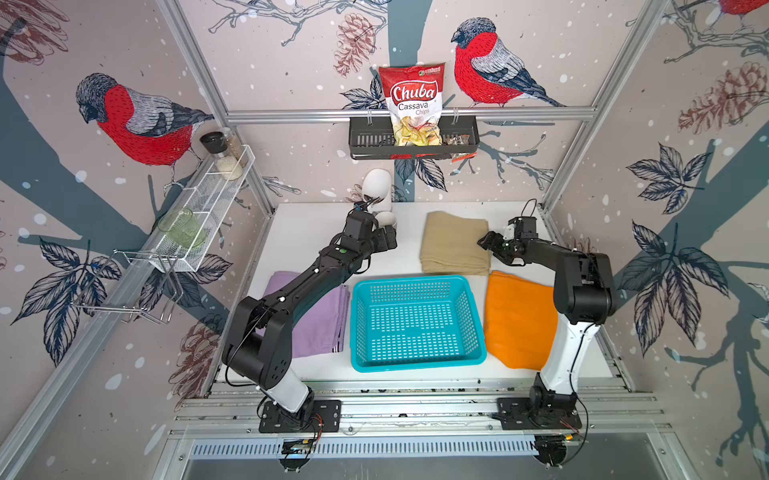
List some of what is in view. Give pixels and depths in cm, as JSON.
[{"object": "wire hook rack", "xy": [135, 283], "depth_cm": 59.6}, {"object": "teal plastic basket", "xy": [395, 328], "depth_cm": 90.4}, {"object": "green glass cup", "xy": [181, 225], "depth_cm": 70.6}, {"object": "red Chuba chips bag", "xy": [413, 93], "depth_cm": 81.4}, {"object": "spice jar black lid", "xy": [214, 142], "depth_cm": 80.1}]
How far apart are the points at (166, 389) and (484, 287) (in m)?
0.947
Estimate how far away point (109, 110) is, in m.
0.599
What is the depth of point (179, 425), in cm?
74.8
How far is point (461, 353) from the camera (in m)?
0.848
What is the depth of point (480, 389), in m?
0.813
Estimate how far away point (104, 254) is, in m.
0.587
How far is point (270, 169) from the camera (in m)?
1.129
